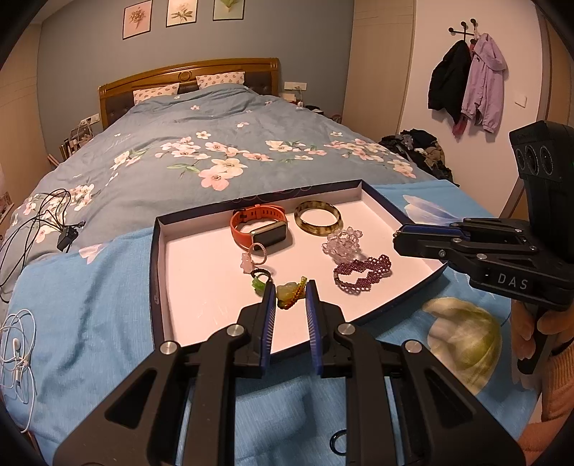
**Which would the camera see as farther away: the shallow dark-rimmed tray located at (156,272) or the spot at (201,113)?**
the spot at (201,113)

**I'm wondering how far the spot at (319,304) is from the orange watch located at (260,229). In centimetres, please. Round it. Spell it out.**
fourteen centimetres

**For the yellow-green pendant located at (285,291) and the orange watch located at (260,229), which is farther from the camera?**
the orange watch

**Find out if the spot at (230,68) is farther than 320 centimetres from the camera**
no

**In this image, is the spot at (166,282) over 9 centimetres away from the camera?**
yes

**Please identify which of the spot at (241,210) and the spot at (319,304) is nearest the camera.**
the spot at (319,304)

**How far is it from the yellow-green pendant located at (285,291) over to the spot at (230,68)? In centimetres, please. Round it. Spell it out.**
two hundred nineteen centimetres

